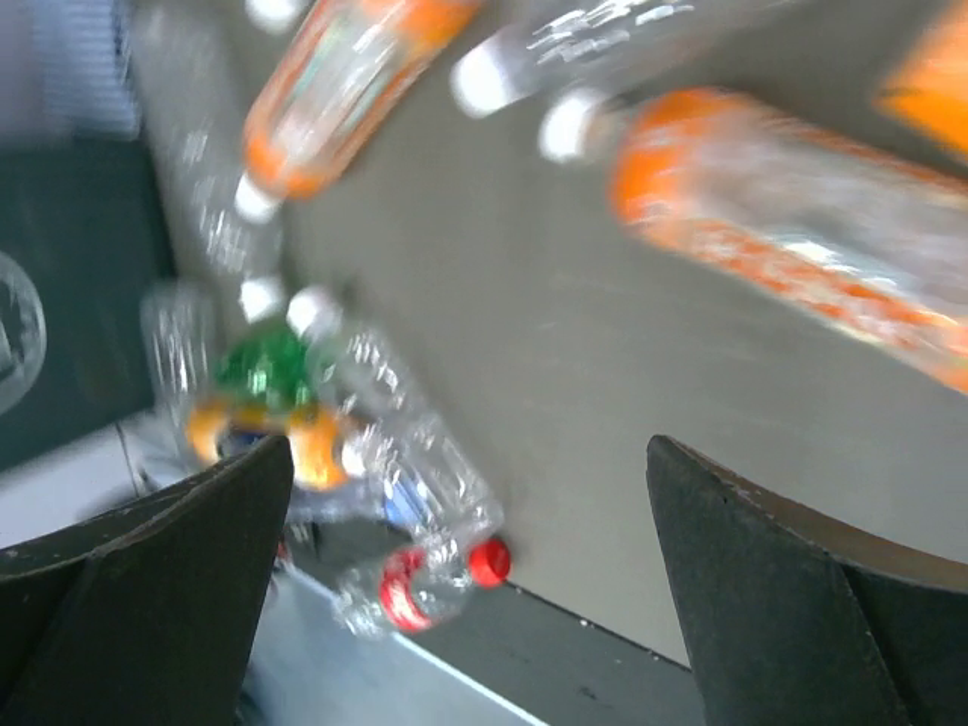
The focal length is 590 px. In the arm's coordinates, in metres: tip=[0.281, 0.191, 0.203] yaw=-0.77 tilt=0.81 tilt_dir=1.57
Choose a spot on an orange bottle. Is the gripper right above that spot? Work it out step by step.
Orange bottle: at (357, 53)
Where the gripper would land: (695, 311)
Offset right in the picture ~ -0.165 m
Offset up in the picture ~ 0.121 m
Picture right, in the arm's axes = (cos(yaw), sin(yaw)) = (cos(-0.77), sin(-0.77)) = (0.718, -0.696)
Picture up, in the arm's axes = (-sin(yaw), cos(yaw)) = (0.696, 0.718)
Move = offset right * picture right + offset up * picture up = -0.165 * (0.718, -0.696) + 0.121 * (0.696, 0.718) = (-0.034, 0.202) m
New position = tip + move = (0.281, 0.191) + (-0.034, 0.202) = (0.247, 0.393) m
Distance to move = sqrt((-0.034)**2 + 0.202**2) = 0.205 m
Lined up (within 0.02 m)? 0.205 >= 0.02, so no
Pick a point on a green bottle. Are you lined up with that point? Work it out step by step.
Green bottle: at (263, 371)
Where the gripper would land: (695, 311)
Offset right in the picture ~ -0.292 m
Offset up in the picture ~ -0.078 m
Picture right, in the arm's axes = (cos(yaw), sin(yaw)) = (cos(-0.77), sin(-0.77)) = (0.718, -0.696)
Picture up, in the arm's axes = (-sin(yaw), cos(yaw)) = (0.696, 0.718)
Move = offset right * picture right + offset up * picture up = -0.292 * (0.718, -0.696) + (-0.078) * (0.696, 0.718) = (-0.264, 0.147) m
New position = tip + move = (0.281, 0.191) + (-0.264, 0.147) = (0.017, 0.338) m
Distance to move = sqrt((-0.264)**2 + 0.147**2) = 0.302 m
Lined up (within 0.02 m)? 0.302 >= 0.02, so no
